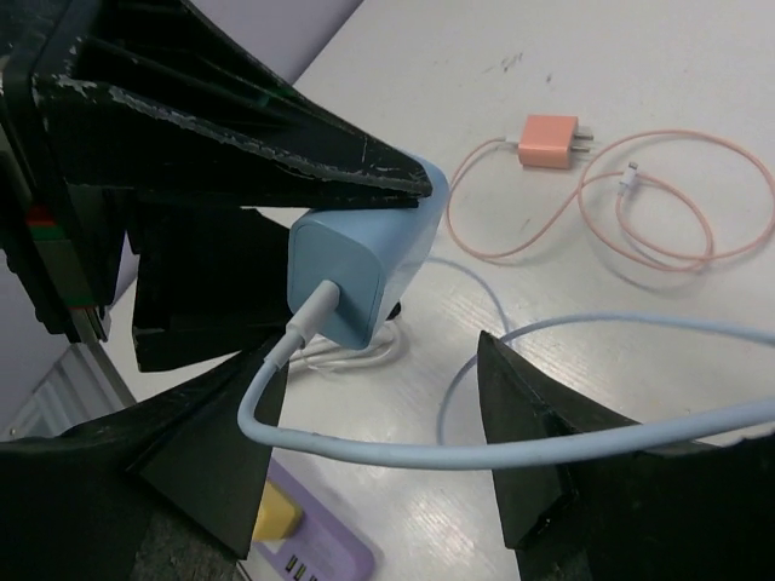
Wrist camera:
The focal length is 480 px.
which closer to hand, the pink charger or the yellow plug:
yellow plug
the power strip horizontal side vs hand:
left
